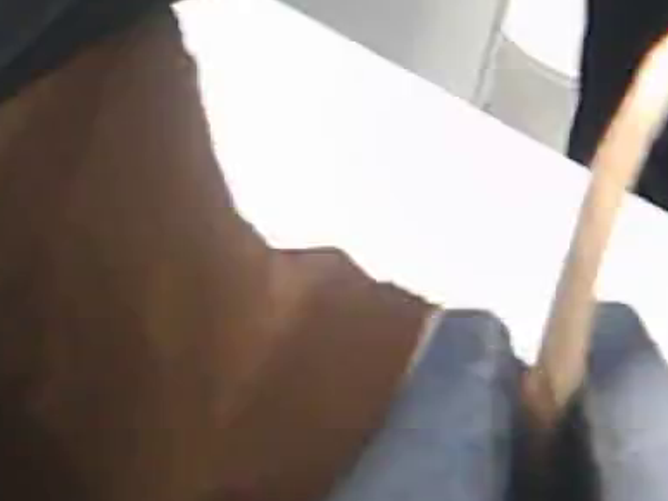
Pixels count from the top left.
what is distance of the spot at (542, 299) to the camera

The depth is 0.721 metres.

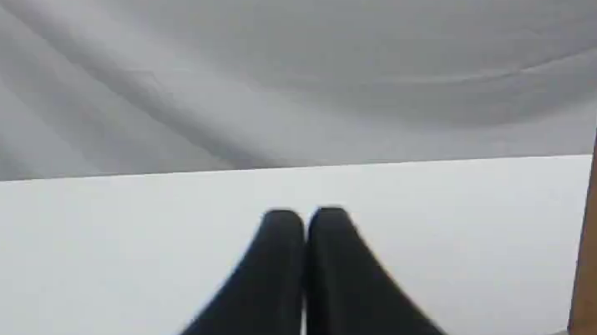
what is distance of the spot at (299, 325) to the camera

The depth is 0.087 metres.

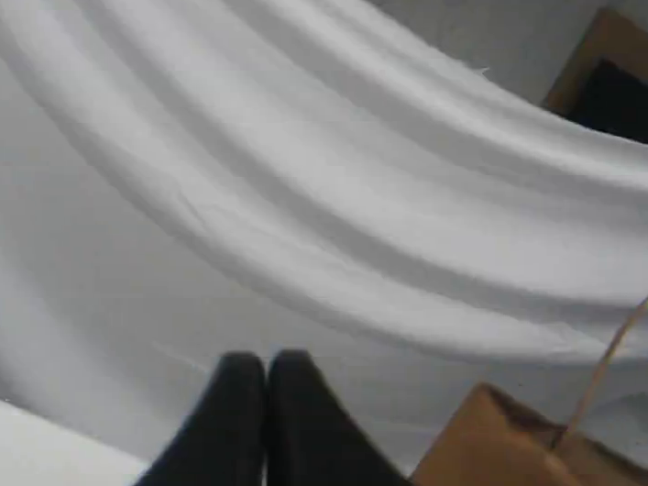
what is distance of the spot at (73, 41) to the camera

The depth is 1.061 metres.

